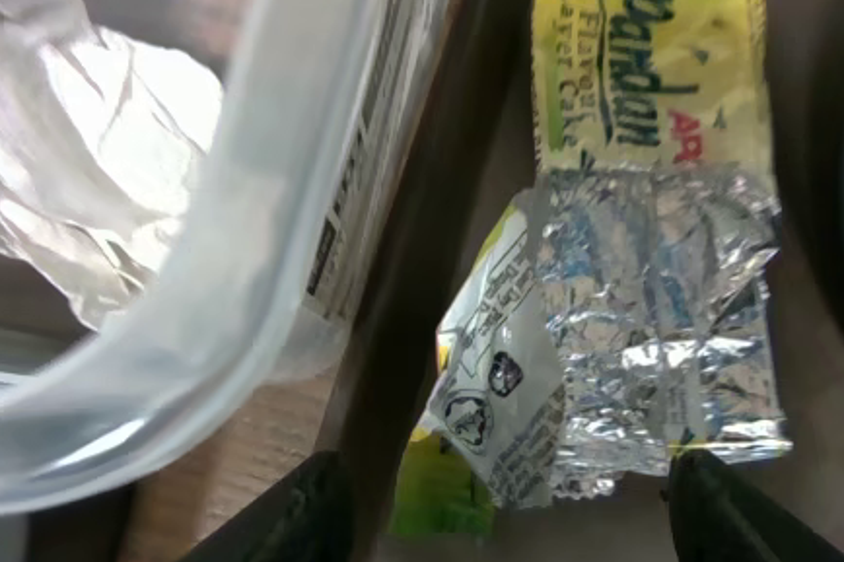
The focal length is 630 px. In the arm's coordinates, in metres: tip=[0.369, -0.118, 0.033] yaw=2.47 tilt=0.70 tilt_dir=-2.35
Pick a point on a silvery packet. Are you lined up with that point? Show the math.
Silvery packet: pixel (660, 331)
Where the gripper would land, going straight down: (499, 485)
Gap right in the image ≈ 0.035 m
Gap up in the image ≈ 0.028 m
Image right, in the arm's axes = (cos(yaw), sin(yaw)) = (cos(2.47), sin(2.47)) = (-0.783, 0.622)
Image up, in the arm's axes = (-sin(yaw), cos(yaw)) = (-0.622, -0.783)
Move = gap right × image right + gap up × image up = 0.035 × (-0.783, 0.622) + 0.028 × (-0.622, -0.783) = (-0.045, 0.000) m
New position = tip + move = (0.369, -0.118) + (-0.045, 0.000) = (0.324, -0.118) m
Distance to move = √((-0.045)² + 0.000²) = 0.045 m
Lined up (within 0.02 m)? 0.045 ≥ 0.02, so no
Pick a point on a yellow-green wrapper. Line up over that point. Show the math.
Yellow-green wrapper: pixel (646, 37)
Where the gripper would land, going straight down: (499, 485)
Gap right in the image ≈ 0.035 m
Gap up in the image ≈ 0.097 m
Image right, in the arm's axes = (cos(yaw), sin(yaw)) = (cos(2.47), sin(2.47)) = (-0.783, 0.622)
Image up, in the arm's axes = (-sin(yaw), cos(yaw)) = (-0.622, -0.783)
Move = gap right × image right + gap up × image up = 0.035 × (-0.783, 0.622) + 0.097 × (-0.622, -0.783) = (-0.088, -0.054) m
New position = tip + move = (0.369, -0.118) + (-0.088, -0.054) = (0.281, -0.172) m
Distance to move = √((-0.088)² + (-0.054)²) = 0.103 m
Already lined up (within 0.02 m)? 0.103 ≥ 0.02, so no
